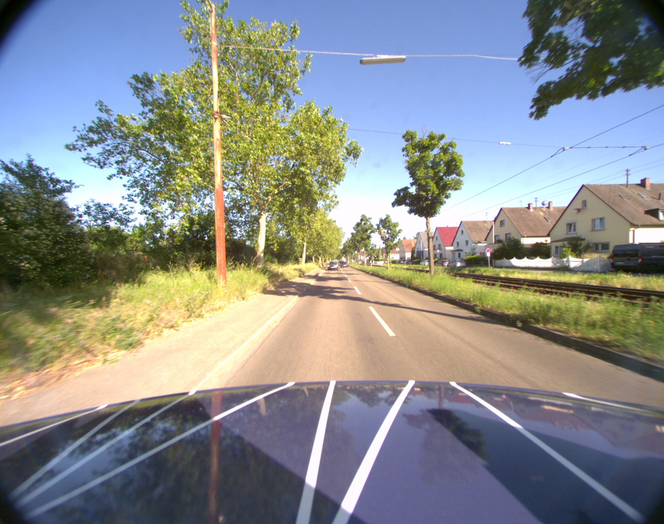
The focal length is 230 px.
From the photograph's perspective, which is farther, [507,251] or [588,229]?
[507,251]

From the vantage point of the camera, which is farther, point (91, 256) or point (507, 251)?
point (507, 251)

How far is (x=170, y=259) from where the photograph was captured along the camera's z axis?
16.5 meters

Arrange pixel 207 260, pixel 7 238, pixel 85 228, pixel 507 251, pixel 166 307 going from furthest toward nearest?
pixel 507 251 → pixel 207 260 → pixel 85 228 → pixel 7 238 → pixel 166 307

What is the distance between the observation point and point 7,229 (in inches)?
301

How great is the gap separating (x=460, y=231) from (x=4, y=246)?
64843mm

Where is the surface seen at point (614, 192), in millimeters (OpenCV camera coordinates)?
(32957, -8465, 27277)

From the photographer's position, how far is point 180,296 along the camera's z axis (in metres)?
5.85

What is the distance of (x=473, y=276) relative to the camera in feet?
67.3

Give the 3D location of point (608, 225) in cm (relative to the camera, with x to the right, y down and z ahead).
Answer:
(3071, -440, 2604)

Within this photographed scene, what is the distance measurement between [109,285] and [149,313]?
8.03 metres

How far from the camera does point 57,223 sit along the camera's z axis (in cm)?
872

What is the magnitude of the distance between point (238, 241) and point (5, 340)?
21.0 metres

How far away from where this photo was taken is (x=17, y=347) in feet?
9.35

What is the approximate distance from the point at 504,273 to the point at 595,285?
6.52m

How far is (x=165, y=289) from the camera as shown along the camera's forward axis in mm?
6850

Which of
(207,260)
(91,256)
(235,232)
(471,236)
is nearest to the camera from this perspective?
(91,256)

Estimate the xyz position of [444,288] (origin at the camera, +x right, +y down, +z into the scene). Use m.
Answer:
(4.43, 0.96, 9.29)

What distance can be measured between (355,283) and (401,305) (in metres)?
7.82

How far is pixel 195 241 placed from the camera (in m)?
19.6

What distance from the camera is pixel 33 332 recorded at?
2.96m

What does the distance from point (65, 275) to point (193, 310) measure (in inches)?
274

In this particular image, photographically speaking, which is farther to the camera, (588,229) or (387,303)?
(588,229)
